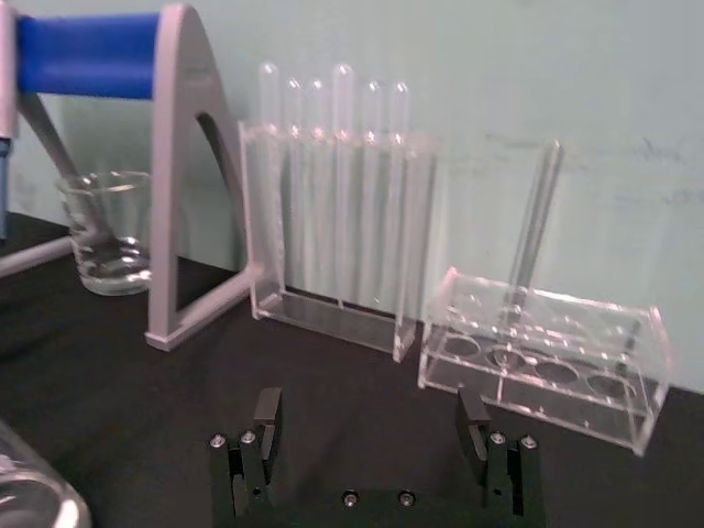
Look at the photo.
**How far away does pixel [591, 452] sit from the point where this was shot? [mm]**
Close to 287 mm.

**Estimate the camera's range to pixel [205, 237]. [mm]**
540 mm, roughly.

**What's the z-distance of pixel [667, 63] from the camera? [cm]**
Around 28.0 cm.

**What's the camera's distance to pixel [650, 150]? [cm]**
It's 30.2 cm away.

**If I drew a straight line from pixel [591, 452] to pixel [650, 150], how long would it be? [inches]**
approx 8.4 in

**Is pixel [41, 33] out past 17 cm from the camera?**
Yep

